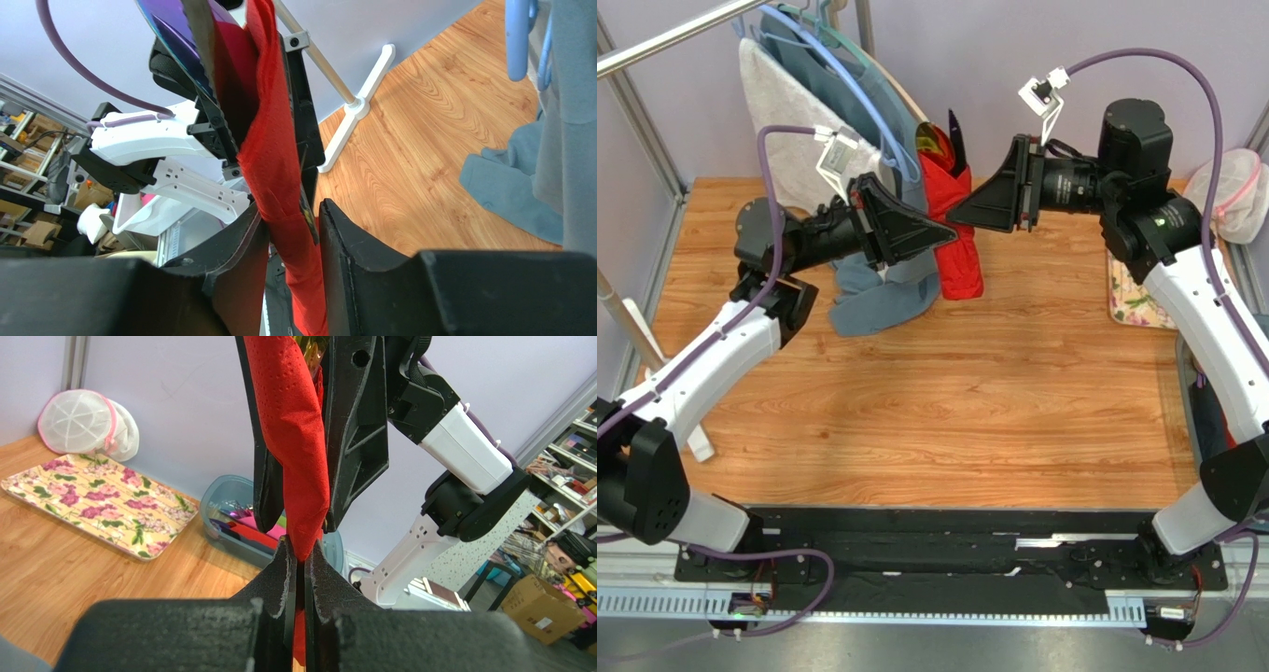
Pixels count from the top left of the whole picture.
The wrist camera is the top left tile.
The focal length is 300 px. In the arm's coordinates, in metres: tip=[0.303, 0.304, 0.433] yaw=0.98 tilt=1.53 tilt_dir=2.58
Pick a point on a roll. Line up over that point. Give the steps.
Roll: pixel (276, 161)
Going straight down, the gripper lands at: (470, 323)
Offset right in the picture ≈ 0.023 m (as if seen from straight overhead; perspective puts the point's pixel left of the landing spot)
Offset up in the picture ≈ -0.011 m (as if seen from straight overhead; perspective puts the point's pixel above the landing spot)
Picture right, in the arm's axes = (cos(yaw), sin(yaw)) = (cos(0.98), sin(0.98)) = (0.557, 0.830)
Picture up, in the arm's axes = (-sin(yaw), cos(yaw)) = (-0.830, 0.557)
Move = offset right × picture right + offset up × picture up = 0.023 × (0.557, 0.830) + (-0.011) × (-0.830, 0.557) = (0.022, 0.013) m
New position = tip + move = (0.303, 0.304) + (0.022, 0.013) = (0.325, 0.317) m
Length of the move = √(0.022² + 0.013²) = 0.026 m
Lined up before the move (within 0.02 m)? 0.026 ≥ 0.02, so no
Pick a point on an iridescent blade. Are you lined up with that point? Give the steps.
Iridescent blade: pixel (168, 27)
Going straight down, the gripper lands at: (470, 323)
Offset right in the picture ≈ 0.013 m (as if seen from straight overhead; perspective puts the point's pixel left of the landing spot)
Offset up in the picture ≈ 0.020 m
Picture right, in the arm's axes = (cos(yaw), sin(yaw)) = (cos(0.98), sin(0.98)) = (0.557, 0.830)
Picture up, in the arm's axes = (-sin(yaw), cos(yaw)) = (-0.830, 0.557)
Move = offset right × picture right + offset up × picture up = 0.013 × (0.557, 0.830) + 0.020 × (-0.830, 0.557) = (-0.009, 0.022) m
New position = tip + move = (0.303, 0.304) + (-0.009, 0.022) = (0.294, 0.326) m
Length of the move = √((-0.009)² + 0.022²) = 0.024 m
Lined up (within 0.02 m)? 0.024 ≥ 0.02, so no
